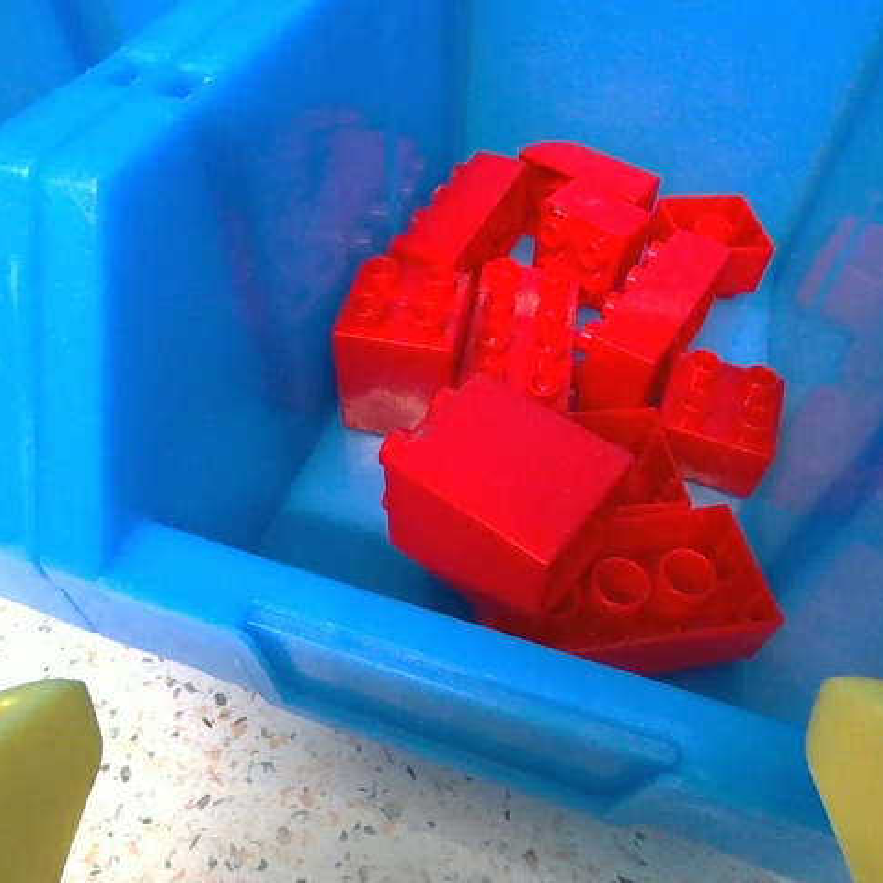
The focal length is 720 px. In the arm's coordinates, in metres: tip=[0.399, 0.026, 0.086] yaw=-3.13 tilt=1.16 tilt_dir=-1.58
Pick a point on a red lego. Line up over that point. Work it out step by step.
Red lego: pixel (722, 409)
Where the gripper would land: (433, 844)
Error right in the picture: about 0.076 m
Error up in the picture: about 0.099 m
Picture right, in the arm's axes = (cos(yaw), sin(yaw)) = (cos(-3.13), sin(-3.13)) = (-1.000, -0.012)
Picture up, in the arm's axes = (-sin(yaw), cos(yaw)) = (0.012, -1.000)
Move = error right * picture right + error up * picture up = 0.076 * (-1.000, -0.012) + 0.099 * (0.012, -1.000) = (-0.075, -0.100) m
Target = tip + move = (0.399, 0.026) + (-0.075, -0.100) = (0.324, -0.074) m
Distance to move = sqrt((-0.075)^2 + (-0.100)^2) = 0.125 m
Lined up already (within 0.02 m)? 0.125 >= 0.02, so no
